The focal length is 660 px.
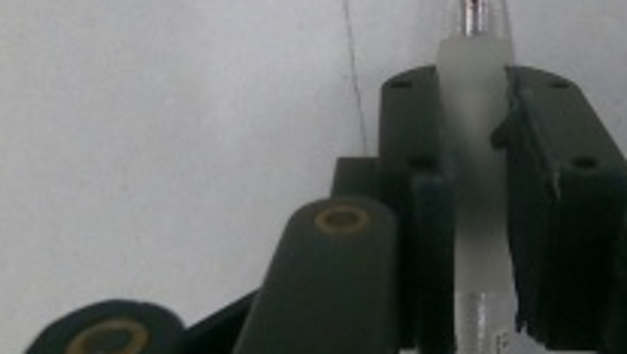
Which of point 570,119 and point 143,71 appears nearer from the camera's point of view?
point 570,119

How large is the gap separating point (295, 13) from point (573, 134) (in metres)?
0.052

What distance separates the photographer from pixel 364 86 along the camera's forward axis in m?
0.109

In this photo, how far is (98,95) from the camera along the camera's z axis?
11.9 cm

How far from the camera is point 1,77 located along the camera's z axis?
12.2cm

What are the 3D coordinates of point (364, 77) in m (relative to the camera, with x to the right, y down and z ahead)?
(0.009, -0.017, 0.109)

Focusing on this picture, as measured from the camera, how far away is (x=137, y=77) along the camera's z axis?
117mm

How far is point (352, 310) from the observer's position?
65mm

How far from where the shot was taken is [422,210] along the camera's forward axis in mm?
81

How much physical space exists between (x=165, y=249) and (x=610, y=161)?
0.075 meters

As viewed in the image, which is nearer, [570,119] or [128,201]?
[570,119]

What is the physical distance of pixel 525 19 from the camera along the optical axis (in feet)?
0.330

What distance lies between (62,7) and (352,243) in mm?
73

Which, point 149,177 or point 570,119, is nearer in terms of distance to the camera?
point 570,119

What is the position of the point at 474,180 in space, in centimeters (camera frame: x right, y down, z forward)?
(2.4, 0.0, 9.6)

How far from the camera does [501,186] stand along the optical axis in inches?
3.74

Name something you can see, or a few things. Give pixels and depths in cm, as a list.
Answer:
- pen (474, 152): 9.6 cm

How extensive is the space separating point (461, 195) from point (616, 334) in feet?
0.098
